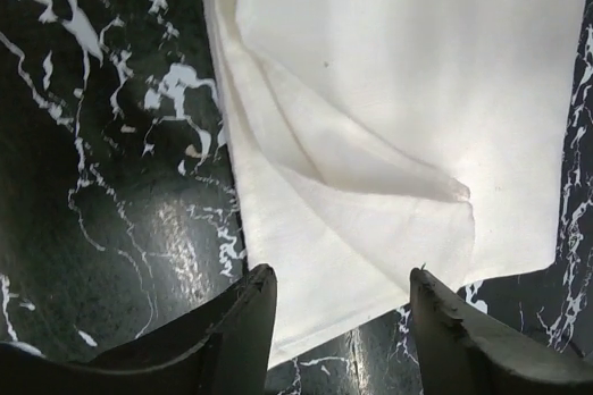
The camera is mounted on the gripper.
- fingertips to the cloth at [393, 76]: 5.3 in
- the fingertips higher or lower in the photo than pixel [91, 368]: higher
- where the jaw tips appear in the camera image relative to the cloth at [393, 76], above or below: below
